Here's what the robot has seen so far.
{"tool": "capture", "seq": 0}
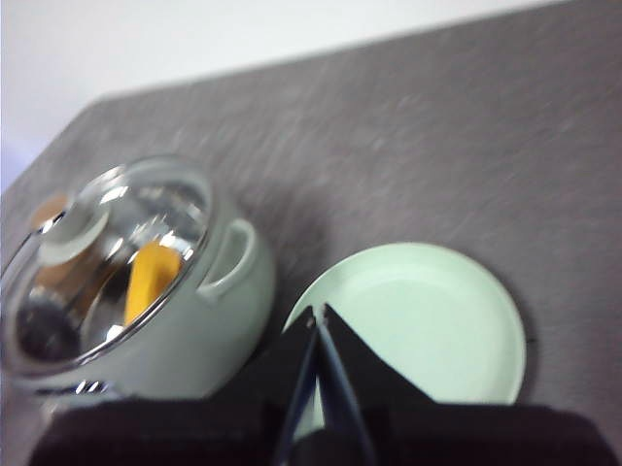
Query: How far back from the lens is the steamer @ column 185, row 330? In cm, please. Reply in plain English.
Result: 34 cm or so.
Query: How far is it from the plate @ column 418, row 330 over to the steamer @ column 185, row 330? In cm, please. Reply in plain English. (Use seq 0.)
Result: 19 cm or so.
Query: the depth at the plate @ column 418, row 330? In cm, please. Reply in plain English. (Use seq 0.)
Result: Around 38 cm.
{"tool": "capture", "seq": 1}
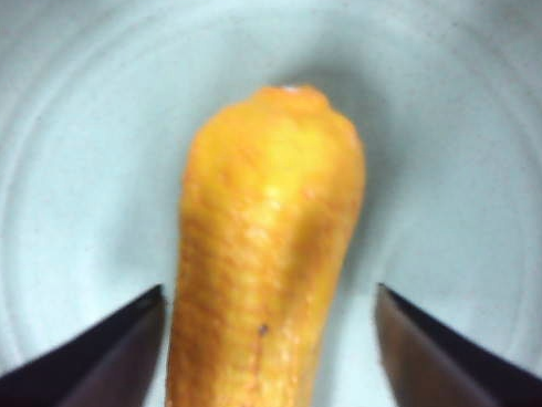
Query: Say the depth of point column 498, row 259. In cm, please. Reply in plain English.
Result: Depth: 14 cm.
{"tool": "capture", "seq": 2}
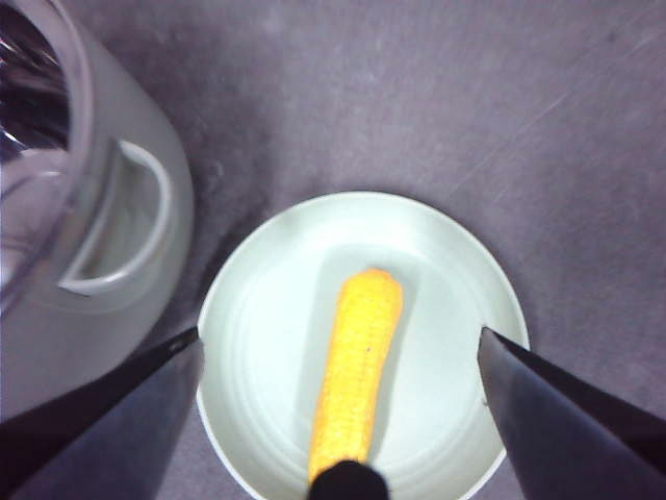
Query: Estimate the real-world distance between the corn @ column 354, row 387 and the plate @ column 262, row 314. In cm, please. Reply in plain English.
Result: Best guess: 9 cm.
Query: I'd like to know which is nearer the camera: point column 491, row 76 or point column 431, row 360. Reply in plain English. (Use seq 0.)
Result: Point column 431, row 360 is nearer.
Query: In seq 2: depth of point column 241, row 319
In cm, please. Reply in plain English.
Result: 31 cm.
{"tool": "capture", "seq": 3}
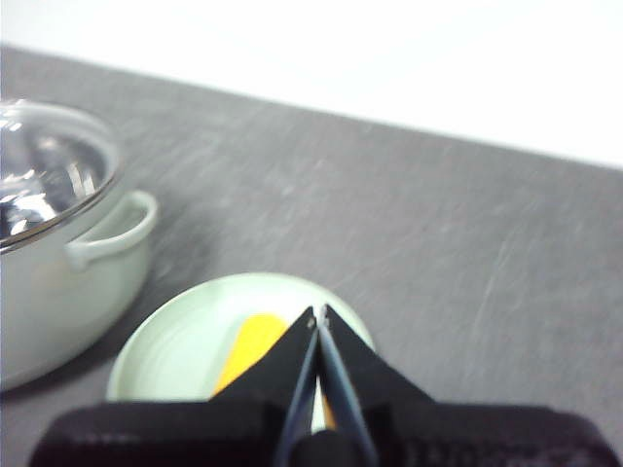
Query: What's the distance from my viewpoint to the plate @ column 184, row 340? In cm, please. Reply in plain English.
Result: That's 38 cm.
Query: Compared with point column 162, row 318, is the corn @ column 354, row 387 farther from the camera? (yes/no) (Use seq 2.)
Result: No
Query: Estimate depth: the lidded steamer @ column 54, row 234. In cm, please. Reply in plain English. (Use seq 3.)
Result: Its depth is about 29 cm.
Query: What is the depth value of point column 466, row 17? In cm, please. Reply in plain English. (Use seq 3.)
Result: It's roughly 64 cm from the lens.
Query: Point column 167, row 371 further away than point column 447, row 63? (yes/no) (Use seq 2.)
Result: No
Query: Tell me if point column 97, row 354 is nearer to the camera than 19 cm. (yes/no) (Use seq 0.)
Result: No
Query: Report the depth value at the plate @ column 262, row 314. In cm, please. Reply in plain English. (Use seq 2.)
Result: The depth is 31 cm.
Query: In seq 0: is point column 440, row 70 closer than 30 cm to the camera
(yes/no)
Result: No
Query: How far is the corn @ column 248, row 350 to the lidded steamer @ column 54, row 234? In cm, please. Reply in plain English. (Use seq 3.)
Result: Somewhere around 16 cm.
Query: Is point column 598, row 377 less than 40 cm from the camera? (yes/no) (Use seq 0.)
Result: Yes
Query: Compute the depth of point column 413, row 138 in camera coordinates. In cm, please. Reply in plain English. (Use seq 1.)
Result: Looks like 13 cm.
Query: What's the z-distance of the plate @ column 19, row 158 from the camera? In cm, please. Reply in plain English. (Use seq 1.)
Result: That's 14 cm.
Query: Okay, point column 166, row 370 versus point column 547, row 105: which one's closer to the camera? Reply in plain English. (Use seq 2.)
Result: Going with point column 166, row 370.
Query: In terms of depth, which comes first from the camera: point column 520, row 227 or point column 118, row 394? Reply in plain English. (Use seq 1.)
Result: Point column 118, row 394 is closest.
